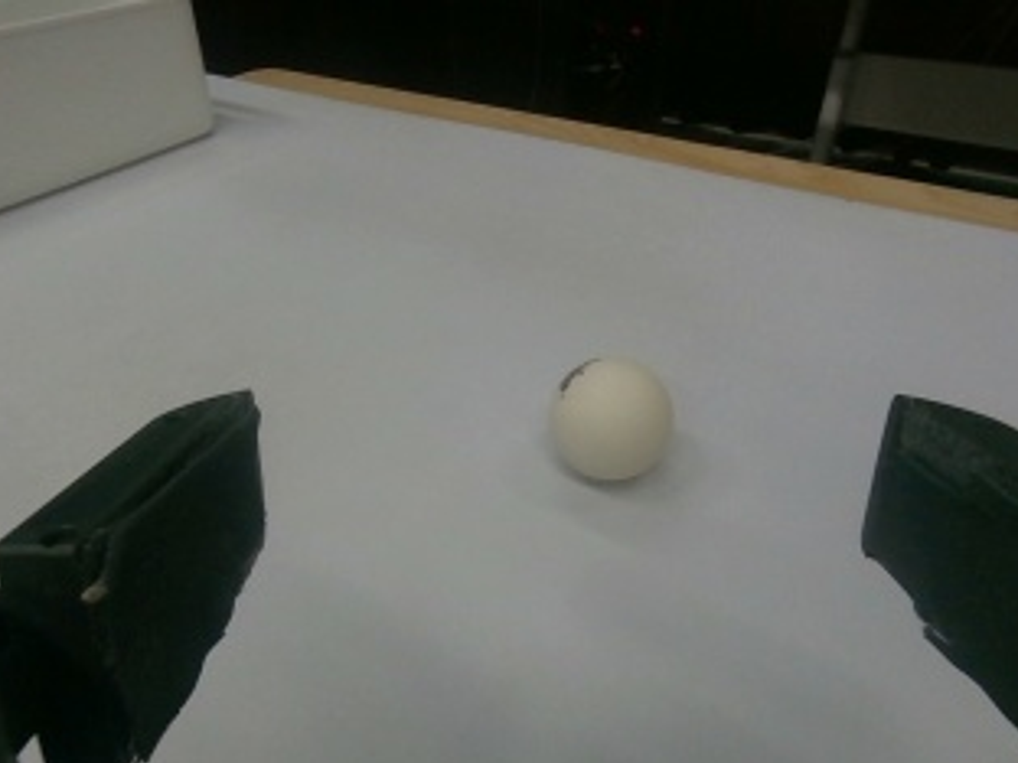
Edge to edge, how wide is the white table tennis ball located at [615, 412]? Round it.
4 cm
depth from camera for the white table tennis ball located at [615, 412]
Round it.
22 cm
